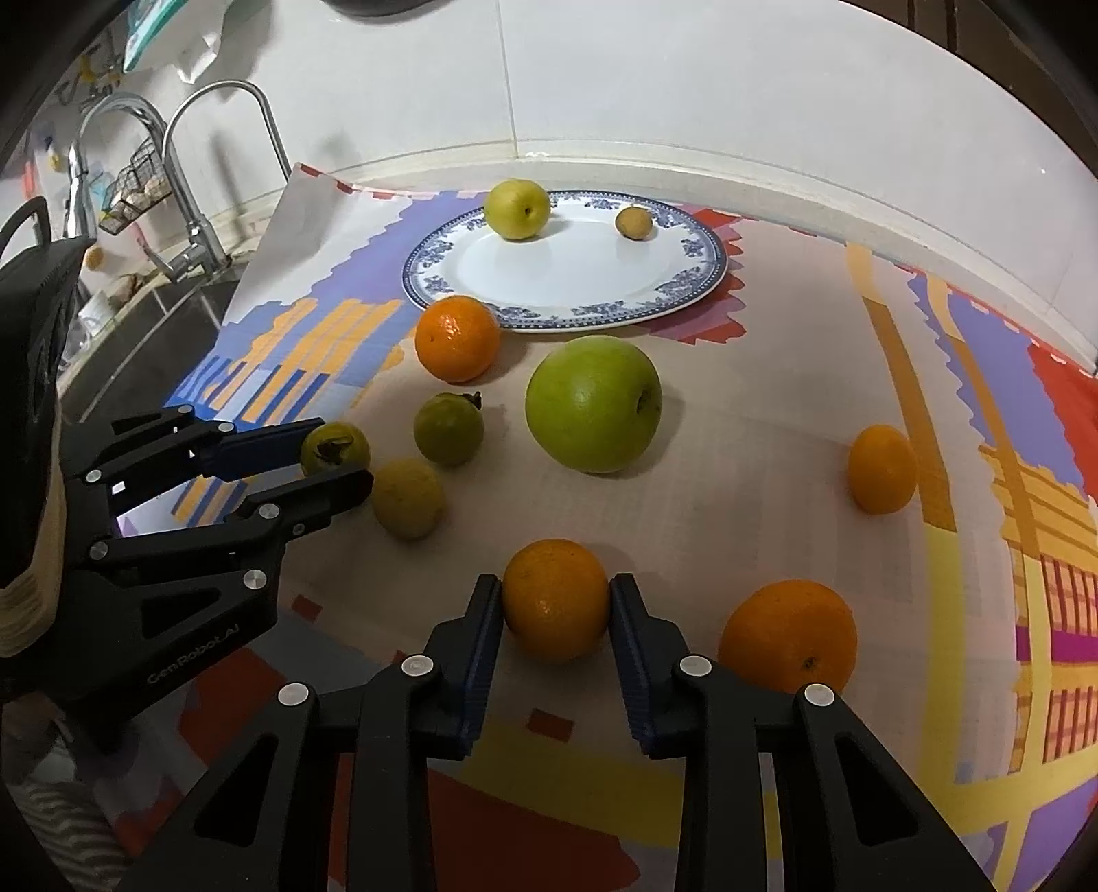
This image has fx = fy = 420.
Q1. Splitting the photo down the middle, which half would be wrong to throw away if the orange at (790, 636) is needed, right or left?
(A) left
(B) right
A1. B

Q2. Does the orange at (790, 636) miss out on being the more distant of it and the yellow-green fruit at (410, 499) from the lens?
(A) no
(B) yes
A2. B

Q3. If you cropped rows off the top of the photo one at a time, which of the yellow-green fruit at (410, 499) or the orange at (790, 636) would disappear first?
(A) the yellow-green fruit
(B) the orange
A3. A

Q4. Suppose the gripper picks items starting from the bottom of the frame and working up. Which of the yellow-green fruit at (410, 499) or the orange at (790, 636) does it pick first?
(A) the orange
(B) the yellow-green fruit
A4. A

